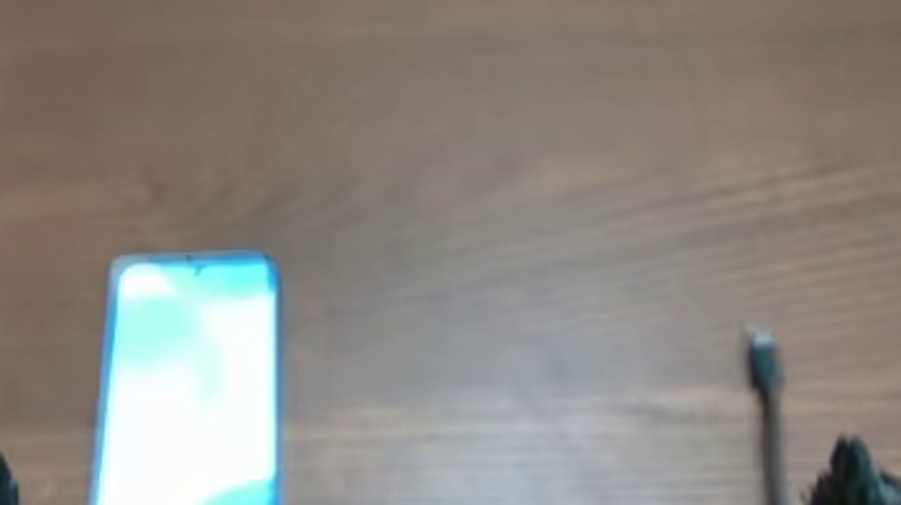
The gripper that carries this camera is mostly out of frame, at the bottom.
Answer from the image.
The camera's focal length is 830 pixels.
Depth-wise, along the approach, the phone @ (185, 475) lies in front of the fingers by 19 cm.
Relative to the end effector, the phone @ (185, 475) falls on the left.
